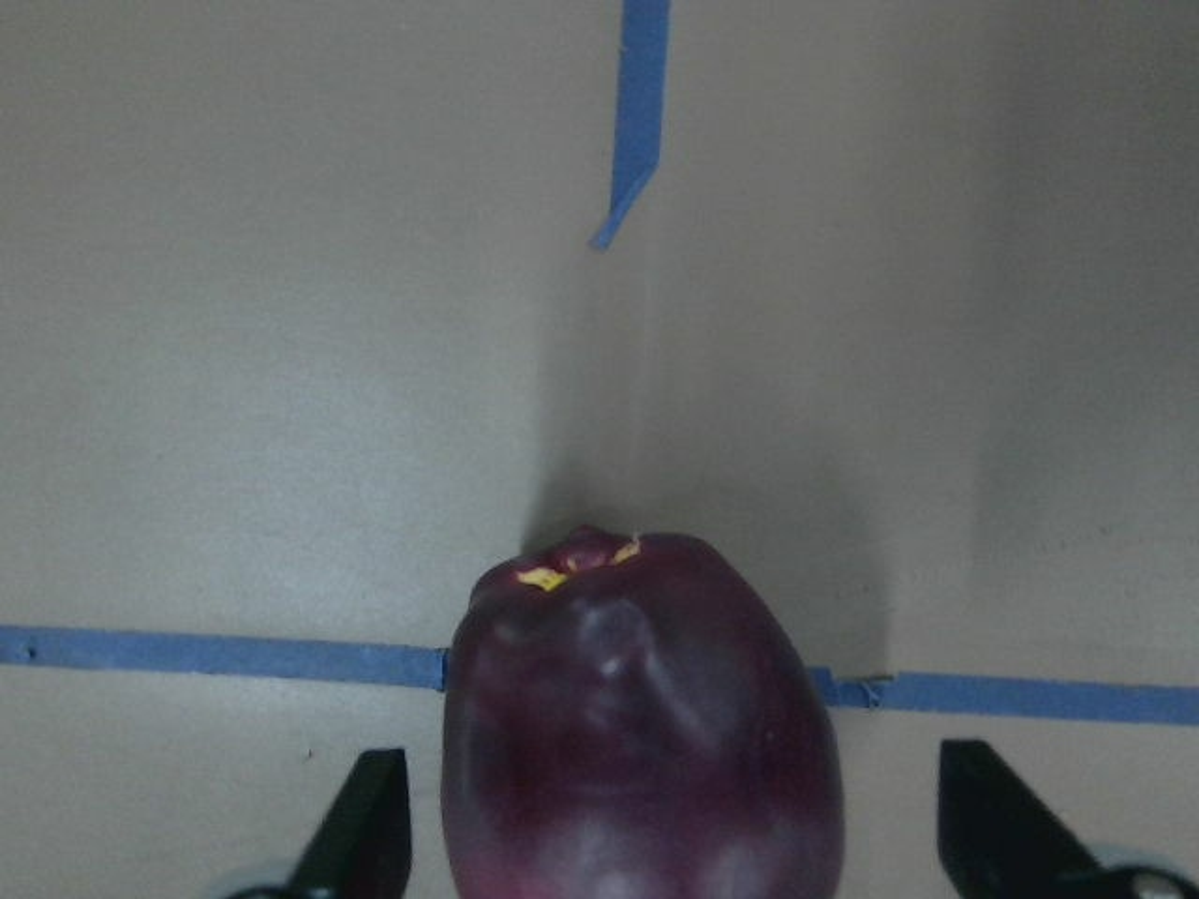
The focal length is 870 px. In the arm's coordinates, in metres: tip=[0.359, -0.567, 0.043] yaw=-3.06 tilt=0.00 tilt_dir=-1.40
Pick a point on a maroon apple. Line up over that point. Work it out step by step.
Maroon apple: at (643, 750)
Going straight down, the gripper lands at: (668, 765)
Offset right in the picture ≈ -0.004 m
Offset up in the picture ≈ 0.010 m
Picture right, in the arm's axes = (cos(yaw), sin(yaw)) = (cos(-3.06), sin(-3.06)) = (-0.997, -0.082)
Picture up, in the arm's axes = (-sin(yaw), cos(yaw)) = (0.082, -0.997)
Move = offset right × picture right + offset up × picture up = -0.004 × (-0.997, -0.082) + 0.010 × (0.082, -0.997) = (0.005, -0.010) m
New position = tip + move = (0.359, -0.567) + (0.005, -0.010) = (0.364, -0.577) m
Length of the move = √(0.005² + (-0.010)²) = 0.011 m
Lined up to begin with (within 0.02 m)? 0.011 < 0.02, so yes
